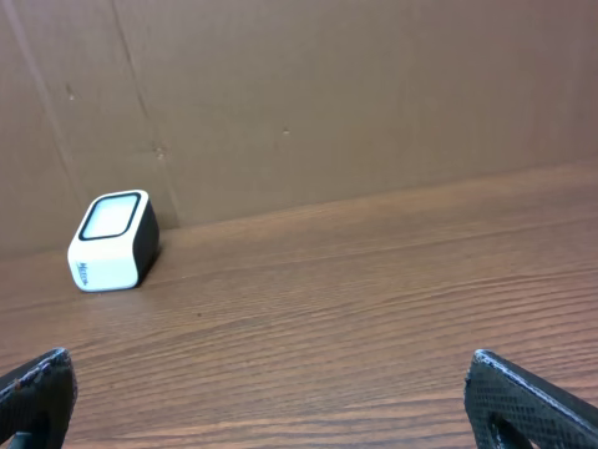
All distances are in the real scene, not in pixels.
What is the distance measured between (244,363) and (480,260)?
26.6 centimetres

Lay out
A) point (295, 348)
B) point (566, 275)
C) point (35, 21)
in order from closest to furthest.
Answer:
point (295, 348), point (566, 275), point (35, 21)

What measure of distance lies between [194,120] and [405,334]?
1.345 ft

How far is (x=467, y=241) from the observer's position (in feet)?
1.554

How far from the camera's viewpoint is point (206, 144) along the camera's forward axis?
0.591 meters

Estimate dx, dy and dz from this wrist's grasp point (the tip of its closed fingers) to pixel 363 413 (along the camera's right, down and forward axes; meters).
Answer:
(0.053, 0.100, 0.198)

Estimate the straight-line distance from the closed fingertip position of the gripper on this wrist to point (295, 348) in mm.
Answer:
275

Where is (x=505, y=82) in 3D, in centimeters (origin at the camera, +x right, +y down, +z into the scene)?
(28.5, -19.7, 58.0)

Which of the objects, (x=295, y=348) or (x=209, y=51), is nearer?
(x=295, y=348)

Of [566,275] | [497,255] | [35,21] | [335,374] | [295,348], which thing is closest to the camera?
[335,374]

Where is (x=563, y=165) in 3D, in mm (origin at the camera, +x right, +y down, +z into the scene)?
(387, -87, 620)

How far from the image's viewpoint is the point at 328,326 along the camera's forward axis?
0.381 metres

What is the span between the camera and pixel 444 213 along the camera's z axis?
541 mm

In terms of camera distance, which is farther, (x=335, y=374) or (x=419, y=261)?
(x=419, y=261)

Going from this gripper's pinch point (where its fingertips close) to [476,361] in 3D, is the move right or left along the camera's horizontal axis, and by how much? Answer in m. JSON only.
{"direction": "right", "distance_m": 0.048}

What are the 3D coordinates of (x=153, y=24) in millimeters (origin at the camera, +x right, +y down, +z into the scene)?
(-194, -268, 522)

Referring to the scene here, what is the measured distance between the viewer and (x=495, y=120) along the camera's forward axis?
60.1 centimetres

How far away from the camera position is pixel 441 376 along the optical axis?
31.3 centimetres

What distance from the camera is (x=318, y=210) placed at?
2.018 feet

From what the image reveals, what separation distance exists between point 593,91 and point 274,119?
0.448m

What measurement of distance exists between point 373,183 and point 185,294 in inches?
13.02

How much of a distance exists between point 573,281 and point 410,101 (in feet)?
1.027

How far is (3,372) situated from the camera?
38.5cm

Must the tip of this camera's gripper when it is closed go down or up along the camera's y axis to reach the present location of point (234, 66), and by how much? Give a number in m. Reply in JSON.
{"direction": "up", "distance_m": 0.252}

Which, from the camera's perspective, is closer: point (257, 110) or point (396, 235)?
point (396, 235)

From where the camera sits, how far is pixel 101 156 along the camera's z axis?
1.941 feet

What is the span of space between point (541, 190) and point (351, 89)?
0.287m
